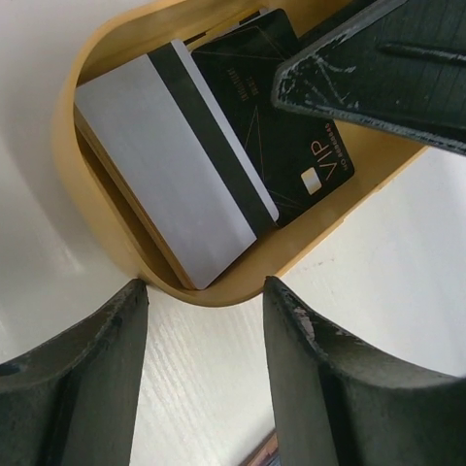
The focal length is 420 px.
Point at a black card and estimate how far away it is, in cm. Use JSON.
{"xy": [295, 149], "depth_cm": 19.2}
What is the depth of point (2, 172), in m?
0.148
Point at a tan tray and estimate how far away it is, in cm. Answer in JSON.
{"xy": [167, 19], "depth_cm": 14.4}
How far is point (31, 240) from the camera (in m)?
0.152
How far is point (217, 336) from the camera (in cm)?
19.0
